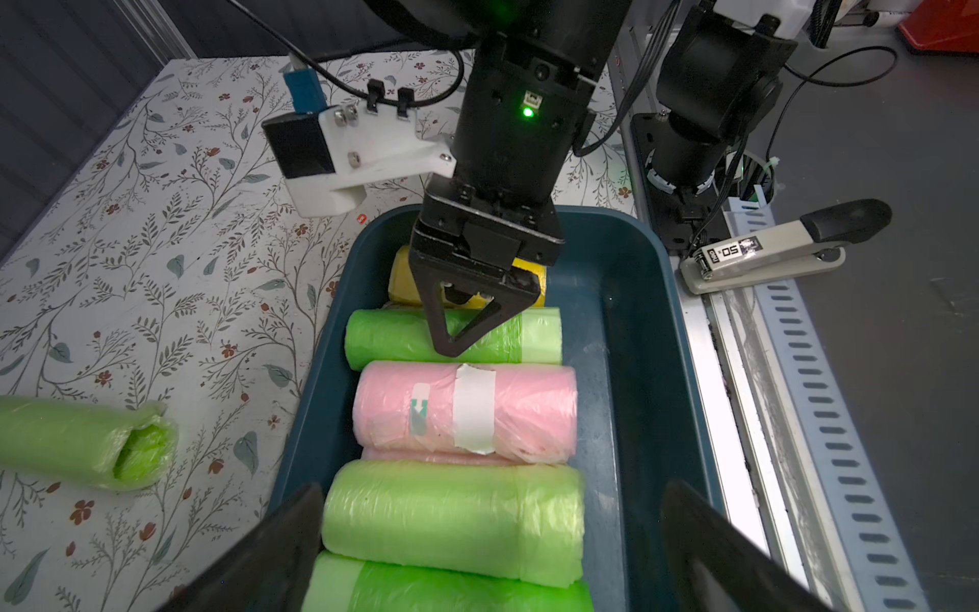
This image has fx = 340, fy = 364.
### State the up/down offset of the pale green roll at (x=352, y=585) from the gripper's pointing line in the tool frame.
[A] down by 11 centimeters
[B] up by 11 centimeters
[A]

### What's the left-right separation from the fingertips to the dark teal storage box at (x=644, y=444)?
[A] right by 11 centimeters
[B] left by 11 centimeters
[A]

### How far must I translate sideways so my jaws align with the pale green roll at (x=352, y=585)?
[A] right by 7 centimeters
[B] left by 7 centimeters
[B]

